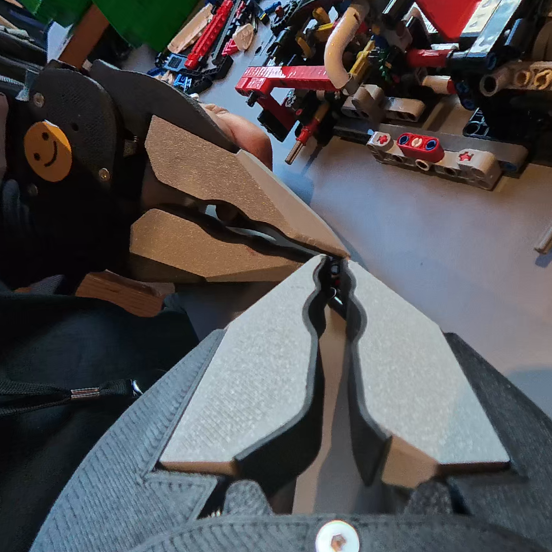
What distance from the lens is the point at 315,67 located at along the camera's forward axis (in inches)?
7.34

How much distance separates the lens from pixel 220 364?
8.7cm

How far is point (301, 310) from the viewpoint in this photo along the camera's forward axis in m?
0.103

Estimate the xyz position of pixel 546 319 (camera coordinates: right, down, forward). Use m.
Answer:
(0.095, 0.015, 0.111)

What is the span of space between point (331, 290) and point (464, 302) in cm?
5.8

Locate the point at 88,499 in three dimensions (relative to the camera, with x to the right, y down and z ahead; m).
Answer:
(-0.030, 0.037, 0.063)

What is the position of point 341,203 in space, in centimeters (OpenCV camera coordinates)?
(4.0, -4.2, 20.8)

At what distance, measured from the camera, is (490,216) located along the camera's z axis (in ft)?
0.461

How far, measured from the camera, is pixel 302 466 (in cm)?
7.2

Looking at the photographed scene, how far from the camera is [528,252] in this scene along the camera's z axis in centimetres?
12.4

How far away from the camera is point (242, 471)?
6.4 centimetres

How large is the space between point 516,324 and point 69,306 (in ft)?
1.108

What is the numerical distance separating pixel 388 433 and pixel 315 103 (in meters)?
0.209

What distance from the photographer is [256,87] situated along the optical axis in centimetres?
22.4

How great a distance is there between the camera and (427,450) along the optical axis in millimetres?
61
